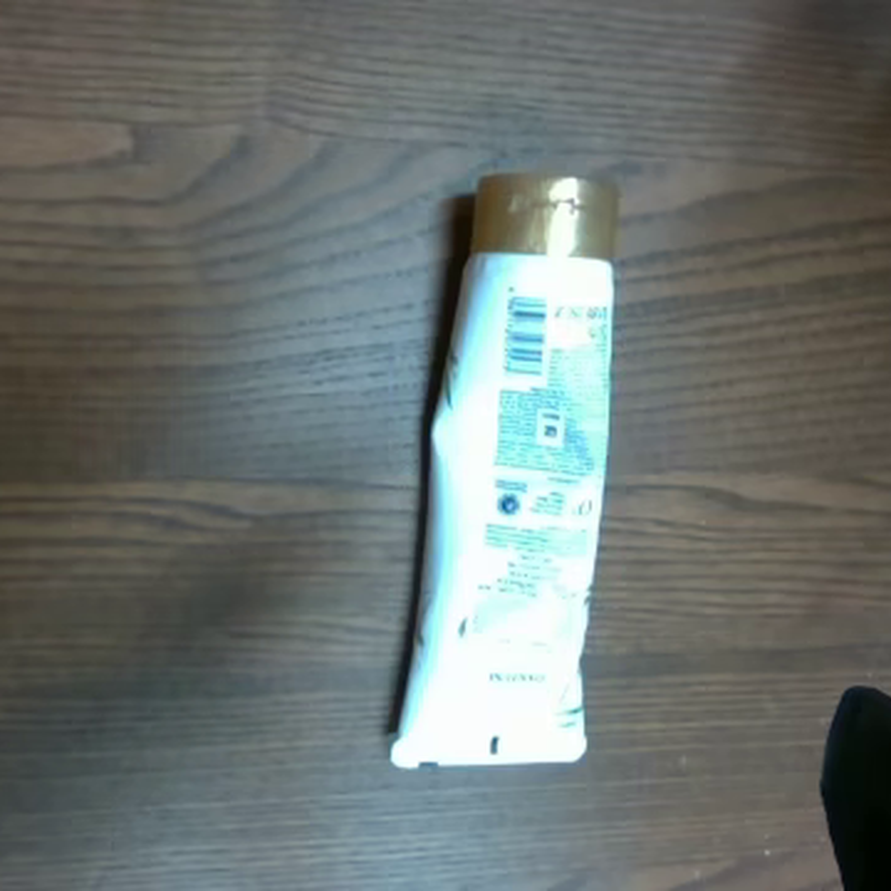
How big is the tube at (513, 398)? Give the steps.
Physical span ~ 20.5 cm
Edges: (487, 762), (530, 175)
Span in the image = sqrt((530 - 487)**2 + (762 - 175)**2) = 589 px
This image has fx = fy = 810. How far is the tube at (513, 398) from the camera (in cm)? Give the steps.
Depth = focal length * physical span / span in the image = 810 * 20.5 / 589 = 28.2 cm
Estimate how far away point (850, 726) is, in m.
0.086
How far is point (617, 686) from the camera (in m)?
0.317
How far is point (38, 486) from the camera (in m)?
0.276
